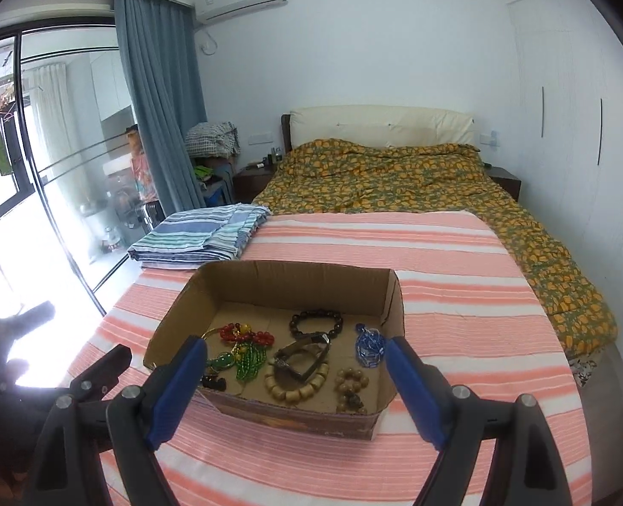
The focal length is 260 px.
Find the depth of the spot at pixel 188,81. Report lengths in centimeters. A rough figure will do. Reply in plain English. The camera is separated from the spot at pixel 188,81 by 187 cm.
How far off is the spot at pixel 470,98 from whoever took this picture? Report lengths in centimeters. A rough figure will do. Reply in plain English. The spot at pixel 470,98 lies at roughly 176 cm from the camera.
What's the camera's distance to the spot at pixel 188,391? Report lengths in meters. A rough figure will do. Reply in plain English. The estimated depth of the spot at pixel 188,391 from the camera is 0.09 m.
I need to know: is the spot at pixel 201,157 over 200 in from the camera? no
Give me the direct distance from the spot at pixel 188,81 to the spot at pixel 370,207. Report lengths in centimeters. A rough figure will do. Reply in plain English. The distance separating the spot at pixel 188,81 and the spot at pixel 370,207 is roughly 205 cm.
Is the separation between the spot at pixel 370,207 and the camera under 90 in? yes
